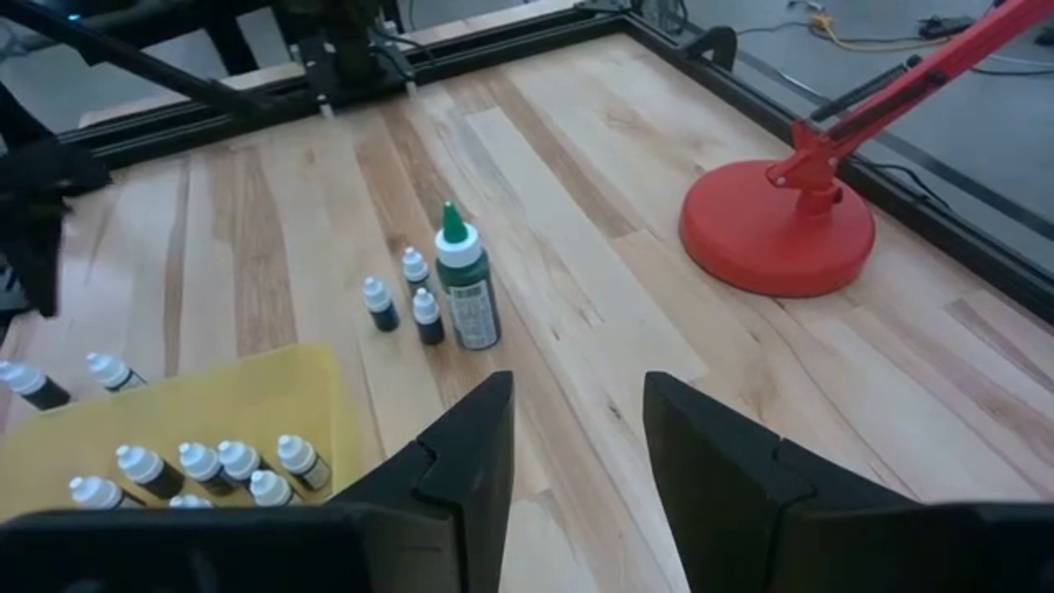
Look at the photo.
How far is the yellow tray from where the picture was taken? No need to be exact. ~34 centimeters
What's the grasp width for the small green bottle? No need to be exact. ~3 centimeters
